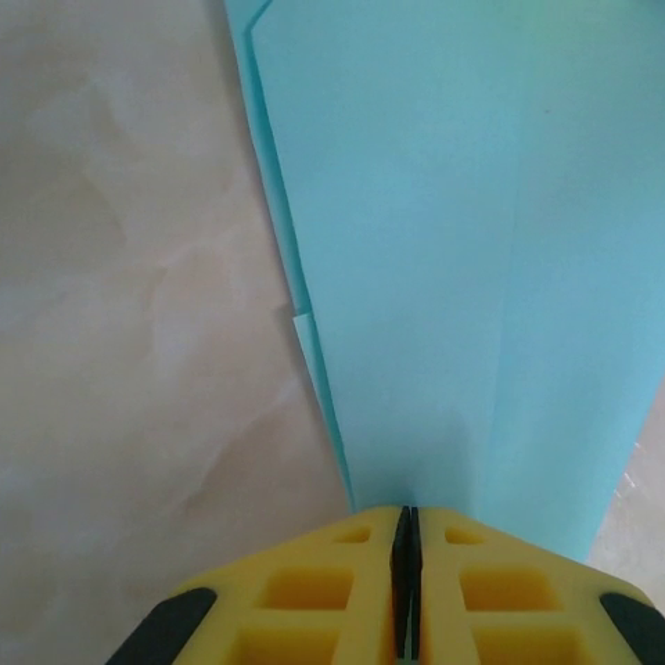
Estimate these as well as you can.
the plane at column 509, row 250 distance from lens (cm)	10.2
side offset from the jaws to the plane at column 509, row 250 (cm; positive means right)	1.9
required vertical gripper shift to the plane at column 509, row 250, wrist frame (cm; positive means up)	4.2
